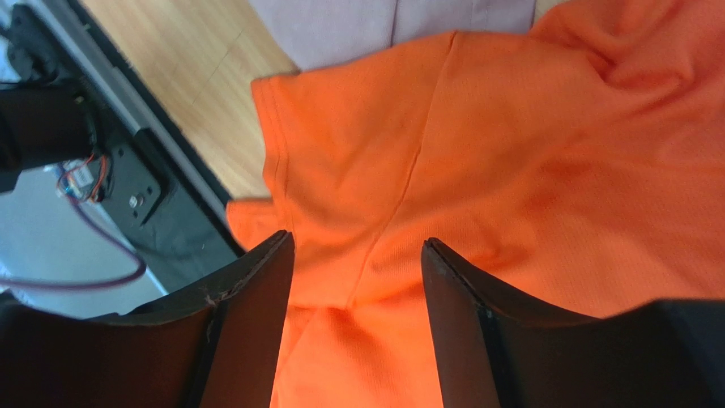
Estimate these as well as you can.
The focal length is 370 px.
What is the depth value of the bright orange t-shirt at (527, 145) in millimetres?
148 millimetres

Is the point at (489, 296) more distant from the camera than 100 millimetres? Reply YES or NO.
NO

the camera and the point at (300, 53) more than 400 millimetres apart? Reply YES or NO.
NO

What depth would a depth sensor at the camera report for the point at (112, 170) in millimetres?
323 millimetres

Work out how far the point at (193, 358) is from the camera's viewpoint. In millimetres, please.
63 millimetres

What's the 3D distance the bright orange t-shirt at (527, 145) to the point at (489, 296) in millimetres?
88 millimetres

dist the point at (385, 260) to the point at (55, 157) in millimetres?
276 millimetres

Now find how far the point at (193, 358) is from the point at (395, 255). In millimetres, please.
141 millimetres

